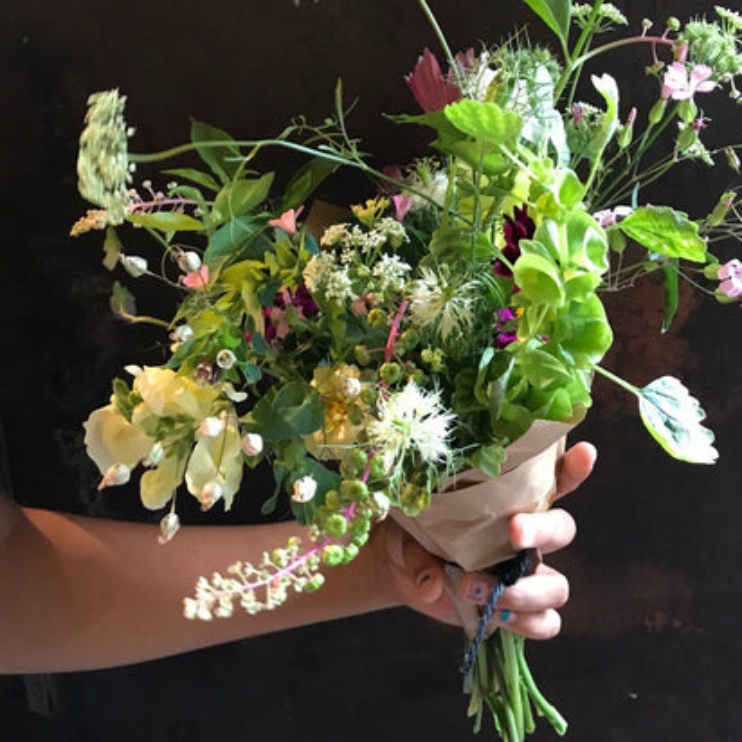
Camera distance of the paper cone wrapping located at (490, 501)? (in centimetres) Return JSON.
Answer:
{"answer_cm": 101}
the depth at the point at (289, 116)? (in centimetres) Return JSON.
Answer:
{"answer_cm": 146}
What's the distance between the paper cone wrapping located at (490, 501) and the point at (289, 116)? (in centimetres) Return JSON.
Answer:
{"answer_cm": 60}
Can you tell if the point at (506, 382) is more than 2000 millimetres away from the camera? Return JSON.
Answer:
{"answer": false}
